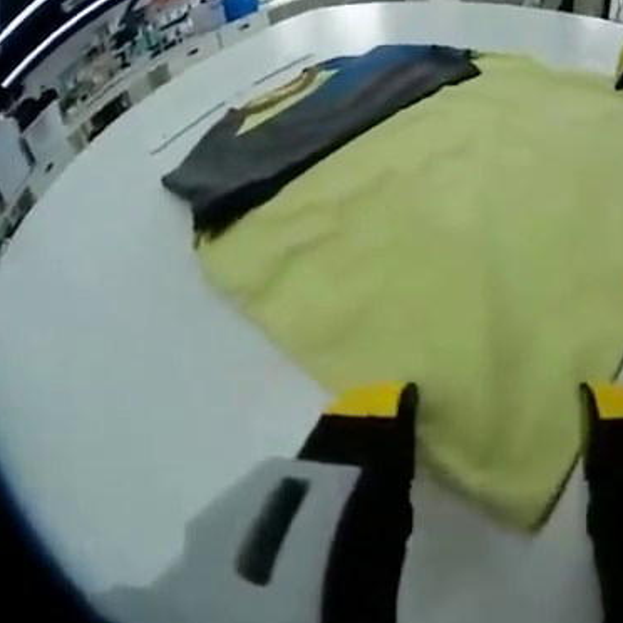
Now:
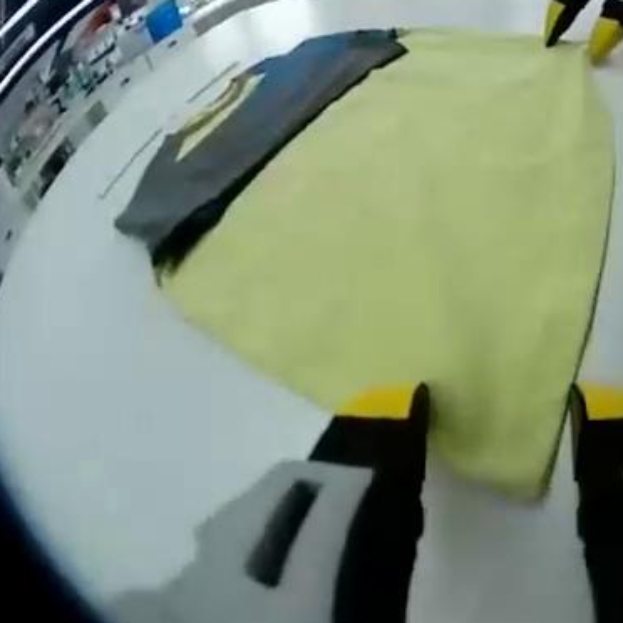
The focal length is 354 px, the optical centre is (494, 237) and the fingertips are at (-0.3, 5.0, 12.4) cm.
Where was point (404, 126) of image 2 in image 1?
[470, 143]
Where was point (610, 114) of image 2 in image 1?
out of view
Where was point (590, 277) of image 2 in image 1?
out of view
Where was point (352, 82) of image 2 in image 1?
[423, 94]
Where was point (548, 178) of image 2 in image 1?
[605, 213]
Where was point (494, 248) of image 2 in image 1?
[542, 270]
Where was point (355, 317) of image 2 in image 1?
[391, 314]
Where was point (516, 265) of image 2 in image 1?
[561, 289]
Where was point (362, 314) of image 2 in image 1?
[398, 312]
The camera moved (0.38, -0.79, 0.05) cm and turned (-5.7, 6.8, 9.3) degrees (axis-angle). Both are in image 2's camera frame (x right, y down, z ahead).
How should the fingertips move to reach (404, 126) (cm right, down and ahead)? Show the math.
In image 1: (470, 143)
Lens distortion: too large to triangulate
Depth ~ 23.1 cm
Right of the camera ~ -6.2 cm
Down from the camera ~ -7.7 cm
From the fingertips = (right, down, depth) - fingertips = (-6.2, -7.7, 23.1) - (-0.3, 5.0, 12.4) = (-5.9, -12.7, 10.7) cm
Is that point where the fingertips would close? no
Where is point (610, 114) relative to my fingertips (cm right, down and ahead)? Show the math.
In image 1: out of view, so can't triangulate
Depth ~ 24.0 cm
Right of the camera ~ 8.5 cm
Down from the camera ~ -9.1 cm
From the fingertips = (right, down, depth) - fingertips = (8.5, -9.1, 24.0) - (-0.3, 5.0, 12.4) = (8.8, -14.1, 11.6) cm
Is that point where the fingertips would close? no
